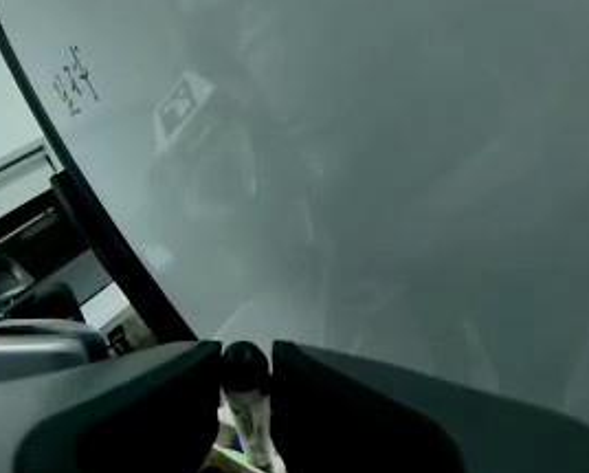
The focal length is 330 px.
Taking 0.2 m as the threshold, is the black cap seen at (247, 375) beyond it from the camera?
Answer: Nope.
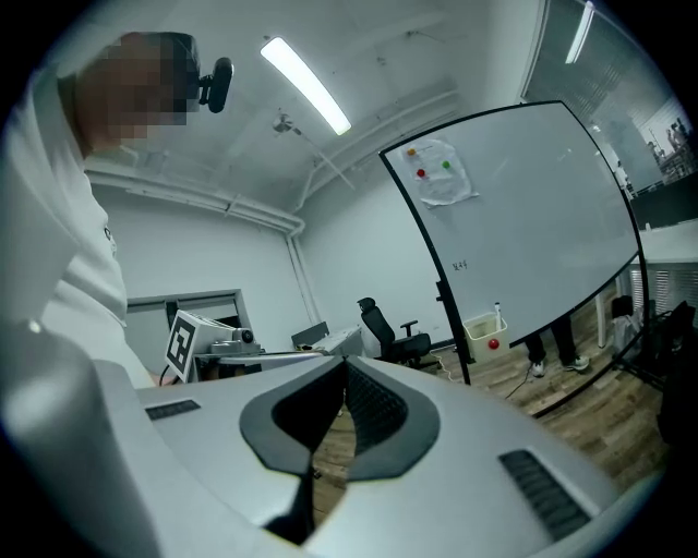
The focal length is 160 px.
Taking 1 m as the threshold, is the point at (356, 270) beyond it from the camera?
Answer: Yep.
